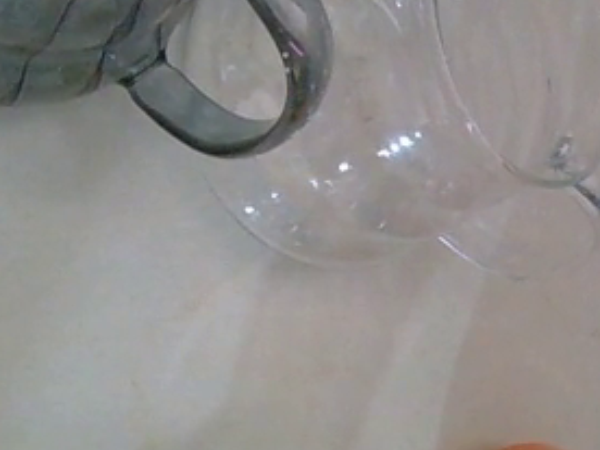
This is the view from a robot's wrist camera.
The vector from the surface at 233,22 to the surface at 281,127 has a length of 74 millimetres.
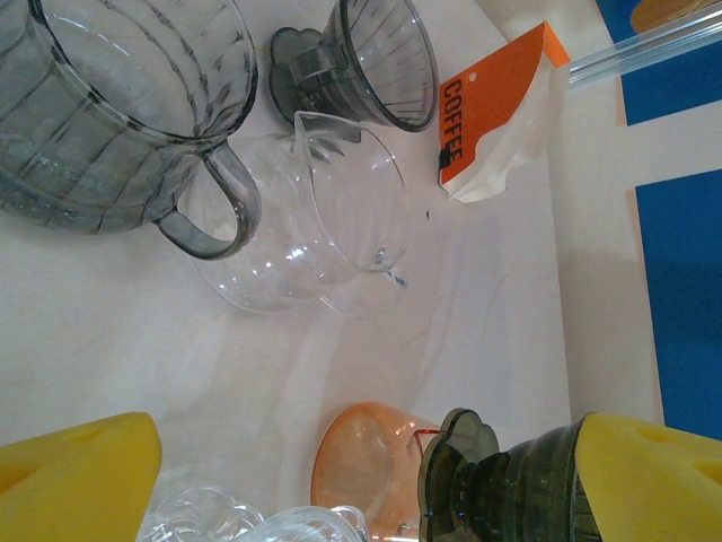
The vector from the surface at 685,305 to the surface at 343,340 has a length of 640 millimetres.
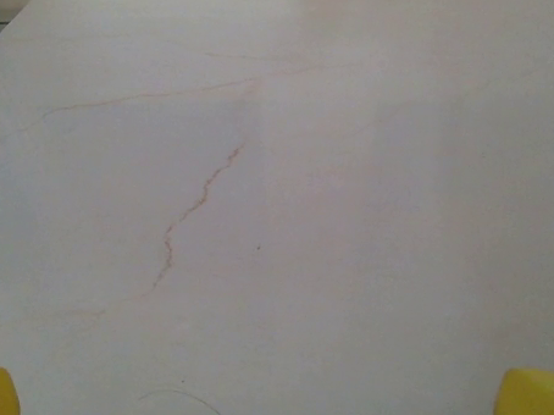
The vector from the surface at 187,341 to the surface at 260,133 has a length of 130 millimetres.
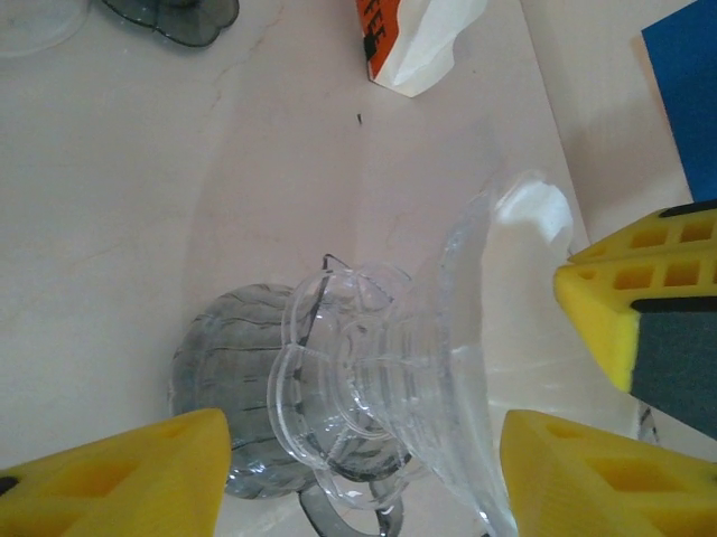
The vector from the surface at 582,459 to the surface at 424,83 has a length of 384 millimetres.
